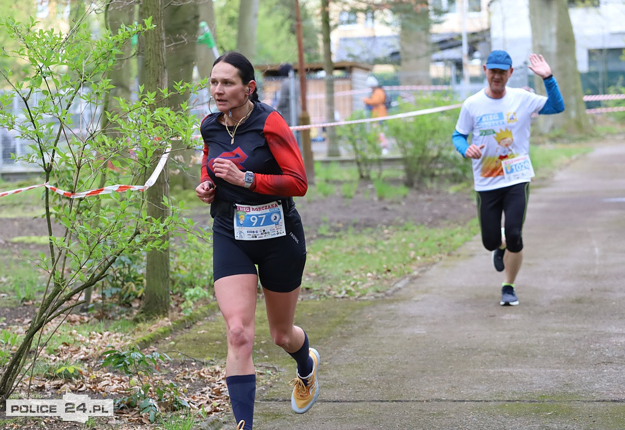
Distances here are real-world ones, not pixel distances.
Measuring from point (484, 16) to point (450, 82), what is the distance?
18.5 metres

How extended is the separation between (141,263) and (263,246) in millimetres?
3419

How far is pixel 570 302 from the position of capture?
23.2 feet

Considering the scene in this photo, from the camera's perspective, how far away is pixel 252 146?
4086mm

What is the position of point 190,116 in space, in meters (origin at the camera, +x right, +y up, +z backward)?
(-0.71, 0.58, -4.73)

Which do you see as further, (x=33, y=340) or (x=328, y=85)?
(x=328, y=85)

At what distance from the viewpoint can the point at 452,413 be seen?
4453mm

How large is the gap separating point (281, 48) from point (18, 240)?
39333 millimetres

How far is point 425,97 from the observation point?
15188mm

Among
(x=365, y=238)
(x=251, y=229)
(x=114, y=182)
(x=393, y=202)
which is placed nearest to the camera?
(x=251, y=229)

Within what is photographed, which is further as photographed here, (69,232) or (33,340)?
(33,340)

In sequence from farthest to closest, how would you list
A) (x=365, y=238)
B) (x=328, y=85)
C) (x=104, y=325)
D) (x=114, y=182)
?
1. (x=328, y=85)
2. (x=365, y=238)
3. (x=104, y=325)
4. (x=114, y=182)

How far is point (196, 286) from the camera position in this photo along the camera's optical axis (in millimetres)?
7438

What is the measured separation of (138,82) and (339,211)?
4009mm

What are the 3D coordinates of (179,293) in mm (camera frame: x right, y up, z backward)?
(-1232, -725, -7523)

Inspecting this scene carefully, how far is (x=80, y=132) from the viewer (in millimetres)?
4738

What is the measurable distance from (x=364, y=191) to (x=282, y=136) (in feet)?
37.7

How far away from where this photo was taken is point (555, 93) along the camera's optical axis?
6809 millimetres

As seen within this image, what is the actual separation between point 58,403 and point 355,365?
1.99 meters

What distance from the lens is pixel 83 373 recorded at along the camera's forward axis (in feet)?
17.0

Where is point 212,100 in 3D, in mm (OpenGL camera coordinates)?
(-693, 792, -5594)

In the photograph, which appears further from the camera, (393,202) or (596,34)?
(596,34)

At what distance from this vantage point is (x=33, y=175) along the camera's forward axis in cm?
2080
